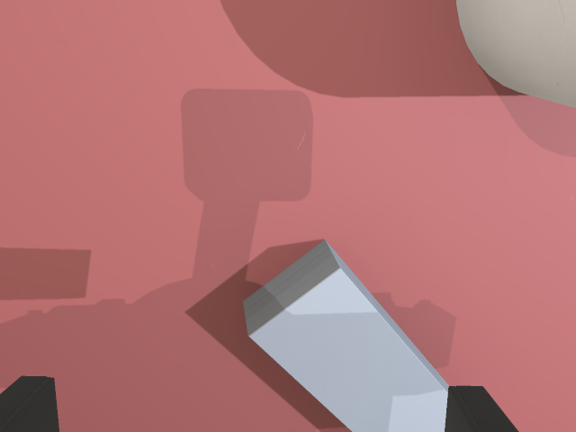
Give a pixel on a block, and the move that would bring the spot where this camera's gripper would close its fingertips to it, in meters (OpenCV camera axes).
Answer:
(346,347), offset (0.032, 0.006, 0.080)

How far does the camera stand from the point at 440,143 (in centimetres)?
18.9

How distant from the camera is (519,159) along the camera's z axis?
0.20 metres

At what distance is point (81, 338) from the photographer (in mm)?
197

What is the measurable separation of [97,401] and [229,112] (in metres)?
0.14

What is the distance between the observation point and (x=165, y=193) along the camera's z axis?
0.18 metres

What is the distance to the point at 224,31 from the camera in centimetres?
16.0

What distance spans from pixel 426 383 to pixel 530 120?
0.12 m

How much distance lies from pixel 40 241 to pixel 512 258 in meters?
0.20

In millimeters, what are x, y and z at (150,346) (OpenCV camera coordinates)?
(-58, 55, 204)

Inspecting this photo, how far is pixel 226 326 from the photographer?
207 mm

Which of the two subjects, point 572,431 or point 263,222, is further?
point 572,431

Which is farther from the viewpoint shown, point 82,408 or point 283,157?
point 82,408

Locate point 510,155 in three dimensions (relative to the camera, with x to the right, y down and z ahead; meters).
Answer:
(0.091, -0.025, 0.197)

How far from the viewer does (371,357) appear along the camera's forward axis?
0.643ft

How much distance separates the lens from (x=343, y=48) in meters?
0.17

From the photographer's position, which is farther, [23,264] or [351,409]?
[351,409]

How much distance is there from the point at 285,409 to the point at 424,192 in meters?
0.12
